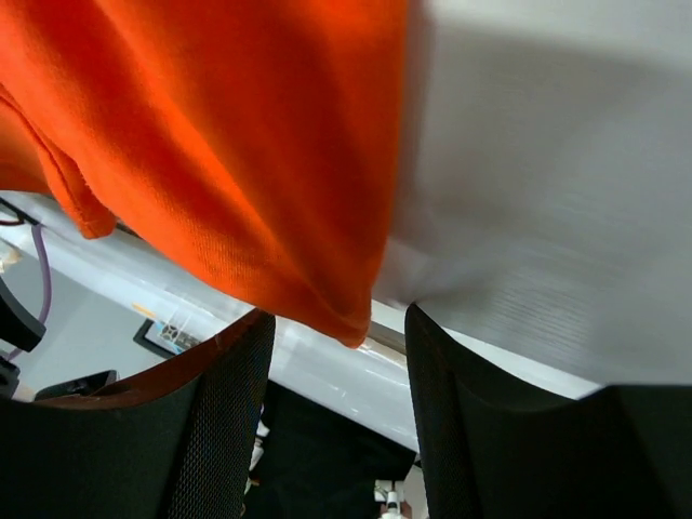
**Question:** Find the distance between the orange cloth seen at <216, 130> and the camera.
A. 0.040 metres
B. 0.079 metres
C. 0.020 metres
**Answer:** B

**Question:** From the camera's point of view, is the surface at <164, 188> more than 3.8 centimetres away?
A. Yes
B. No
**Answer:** A

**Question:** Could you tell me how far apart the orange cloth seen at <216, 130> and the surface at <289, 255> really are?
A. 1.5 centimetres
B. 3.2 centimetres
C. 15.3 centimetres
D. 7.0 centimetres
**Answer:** B

